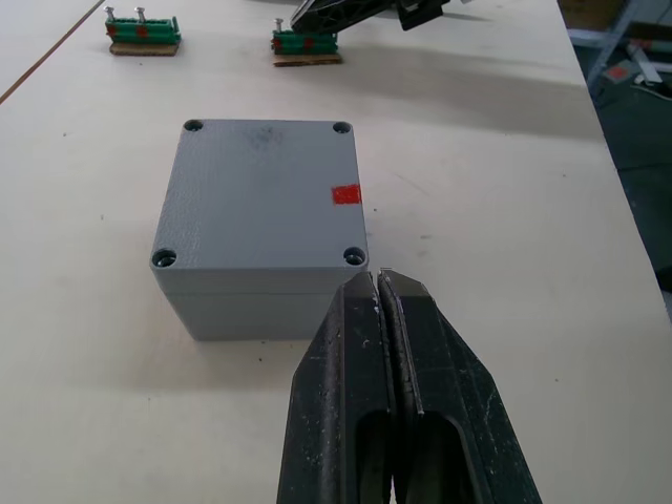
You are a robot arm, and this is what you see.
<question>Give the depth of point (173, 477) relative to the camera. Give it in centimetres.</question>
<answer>Roughly 15 cm.</answer>
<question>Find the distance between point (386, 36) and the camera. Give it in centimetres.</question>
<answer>Roughly 33 cm.</answer>
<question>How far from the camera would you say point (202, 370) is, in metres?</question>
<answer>Roughly 0.17 m.</answer>
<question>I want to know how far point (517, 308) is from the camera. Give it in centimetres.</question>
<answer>Roughly 20 cm.</answer>
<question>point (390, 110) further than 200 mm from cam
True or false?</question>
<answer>True.</answer>
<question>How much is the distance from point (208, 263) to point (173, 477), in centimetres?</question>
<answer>Roughly 8 cm.</answer>
